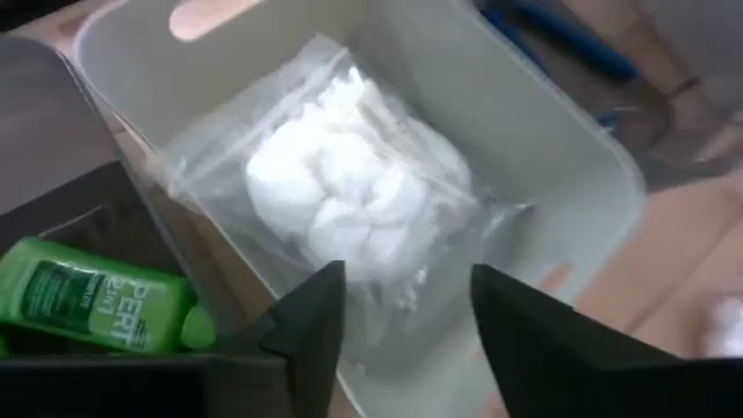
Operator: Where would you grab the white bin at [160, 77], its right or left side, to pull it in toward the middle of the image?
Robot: Right
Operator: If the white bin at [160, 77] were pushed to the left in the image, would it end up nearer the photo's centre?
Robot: No
